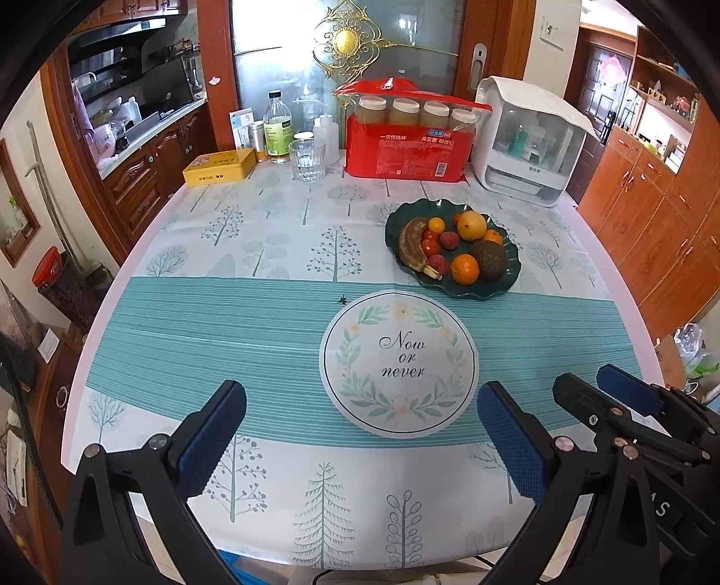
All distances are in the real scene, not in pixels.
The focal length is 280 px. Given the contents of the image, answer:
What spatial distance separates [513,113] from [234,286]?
2.157 feet

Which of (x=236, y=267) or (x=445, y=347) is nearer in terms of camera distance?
(x=445, y=347)

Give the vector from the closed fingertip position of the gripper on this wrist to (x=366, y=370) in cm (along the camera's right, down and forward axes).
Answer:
(1.0, 4.3, 19.4)

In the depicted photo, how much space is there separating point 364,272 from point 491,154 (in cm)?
42.8

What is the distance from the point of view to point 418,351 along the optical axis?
34.1 cm

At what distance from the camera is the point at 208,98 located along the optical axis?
0.53m

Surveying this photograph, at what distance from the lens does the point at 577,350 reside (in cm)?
34.3

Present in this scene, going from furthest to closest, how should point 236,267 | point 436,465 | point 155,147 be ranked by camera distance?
point 155,147, point 236,267, point 436,465

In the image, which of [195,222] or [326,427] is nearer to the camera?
[326,427]

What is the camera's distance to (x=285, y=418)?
0.934 ft

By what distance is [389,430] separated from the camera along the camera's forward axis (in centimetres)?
28.3

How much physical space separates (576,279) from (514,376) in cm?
30.3

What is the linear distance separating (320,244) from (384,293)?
5.60 inches

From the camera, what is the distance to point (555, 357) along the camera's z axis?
1.107ft

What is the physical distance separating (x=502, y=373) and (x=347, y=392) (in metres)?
0.20

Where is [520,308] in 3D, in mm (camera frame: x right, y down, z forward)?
(258, 5, 389)

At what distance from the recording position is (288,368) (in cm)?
32.1

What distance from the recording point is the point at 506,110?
424mm

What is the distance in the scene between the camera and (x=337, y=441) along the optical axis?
27.3 cm

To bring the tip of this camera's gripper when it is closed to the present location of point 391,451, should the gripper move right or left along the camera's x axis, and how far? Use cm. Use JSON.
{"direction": "right", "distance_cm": 3.5}

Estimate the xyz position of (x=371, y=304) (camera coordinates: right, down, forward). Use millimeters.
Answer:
(18, -1, 381)

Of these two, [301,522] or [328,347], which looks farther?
[328,347]

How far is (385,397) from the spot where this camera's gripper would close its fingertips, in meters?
0.19

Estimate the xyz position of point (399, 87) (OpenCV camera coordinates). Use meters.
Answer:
(0.082, -0.438, 0.428)

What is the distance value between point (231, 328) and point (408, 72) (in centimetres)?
74.3

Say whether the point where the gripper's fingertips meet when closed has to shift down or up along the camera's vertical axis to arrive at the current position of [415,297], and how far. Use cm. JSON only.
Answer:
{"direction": "up", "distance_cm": 4.6}

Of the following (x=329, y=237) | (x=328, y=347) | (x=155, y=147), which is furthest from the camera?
(x=155, y=147)
